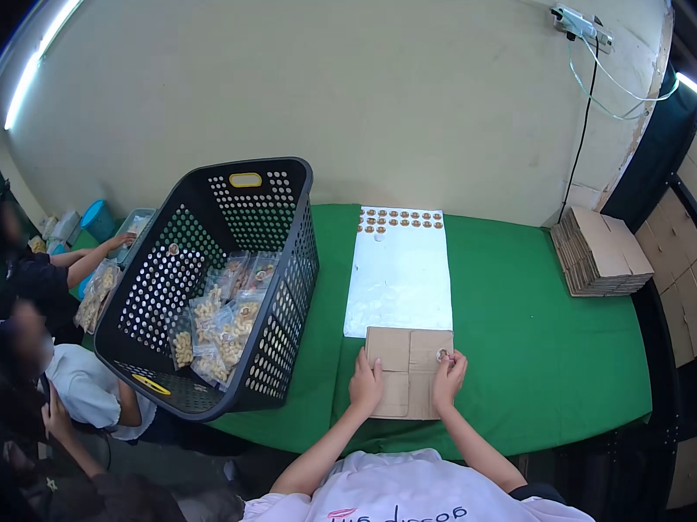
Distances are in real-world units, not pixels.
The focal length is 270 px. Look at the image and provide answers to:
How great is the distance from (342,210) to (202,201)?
1.591ft

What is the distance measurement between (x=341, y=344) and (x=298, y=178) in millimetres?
427

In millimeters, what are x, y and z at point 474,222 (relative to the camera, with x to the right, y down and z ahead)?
(462, -143, 901)

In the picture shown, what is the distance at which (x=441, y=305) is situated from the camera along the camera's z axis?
2.391ft

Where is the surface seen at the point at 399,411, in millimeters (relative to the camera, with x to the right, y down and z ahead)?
(101, 309, 480)

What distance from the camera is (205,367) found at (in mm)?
628

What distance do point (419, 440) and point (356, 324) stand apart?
0.352 m

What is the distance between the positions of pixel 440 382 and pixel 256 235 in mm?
656

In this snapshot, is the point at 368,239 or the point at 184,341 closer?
the point at 184,341

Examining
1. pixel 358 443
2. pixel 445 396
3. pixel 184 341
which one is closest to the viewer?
pixel 445 396

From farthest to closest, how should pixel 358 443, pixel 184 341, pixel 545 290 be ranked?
pixel 545 290, pixel 184 341, pixel 358 443

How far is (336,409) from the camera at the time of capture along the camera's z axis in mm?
571

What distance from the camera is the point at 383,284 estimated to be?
30.48 inches

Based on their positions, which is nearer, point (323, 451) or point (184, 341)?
point (323, 451)

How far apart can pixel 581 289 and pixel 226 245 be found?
1241 millimetres

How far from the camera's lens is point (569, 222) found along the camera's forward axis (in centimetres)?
74.6

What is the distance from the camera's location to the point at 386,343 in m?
0.569

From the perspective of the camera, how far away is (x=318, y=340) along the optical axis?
0.679 metres

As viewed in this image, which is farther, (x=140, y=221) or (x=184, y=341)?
(x=140, y=221)

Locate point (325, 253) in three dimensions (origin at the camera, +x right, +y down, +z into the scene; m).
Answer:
(-0.073, -0.023, 0.836)

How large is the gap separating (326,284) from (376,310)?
0.162 m

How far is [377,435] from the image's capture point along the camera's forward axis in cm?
52.8

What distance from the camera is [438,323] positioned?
27.03 inches
